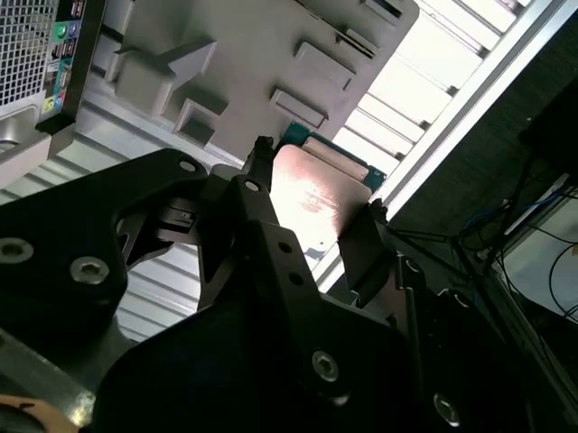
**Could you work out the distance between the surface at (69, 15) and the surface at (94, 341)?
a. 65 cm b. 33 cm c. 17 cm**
b

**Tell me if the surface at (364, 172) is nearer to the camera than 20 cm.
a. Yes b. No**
a

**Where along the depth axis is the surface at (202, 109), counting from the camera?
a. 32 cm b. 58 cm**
a

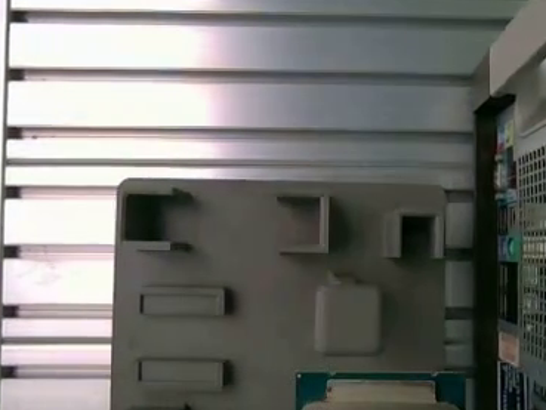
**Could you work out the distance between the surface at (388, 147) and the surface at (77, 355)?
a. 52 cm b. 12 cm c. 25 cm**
c

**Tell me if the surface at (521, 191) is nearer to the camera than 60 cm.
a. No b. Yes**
b

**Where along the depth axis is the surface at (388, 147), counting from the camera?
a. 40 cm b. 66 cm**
a

